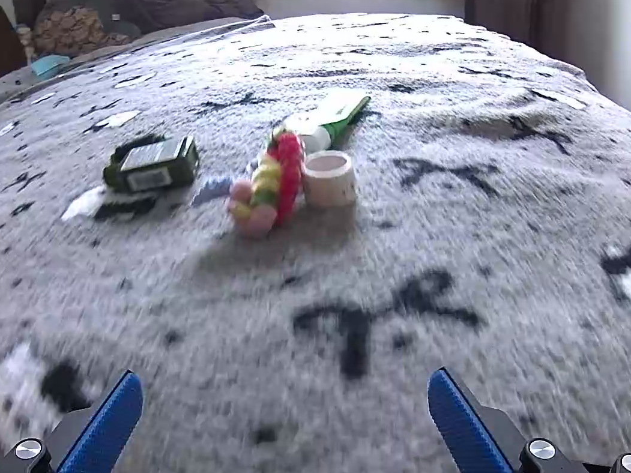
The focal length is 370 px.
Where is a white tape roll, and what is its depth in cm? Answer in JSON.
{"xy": [328, 174], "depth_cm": 21.2}
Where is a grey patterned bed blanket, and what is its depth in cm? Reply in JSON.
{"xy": [524, 242], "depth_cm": 18.3}
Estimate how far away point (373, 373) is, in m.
0.143
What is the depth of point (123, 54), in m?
1.012
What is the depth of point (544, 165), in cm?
24.9
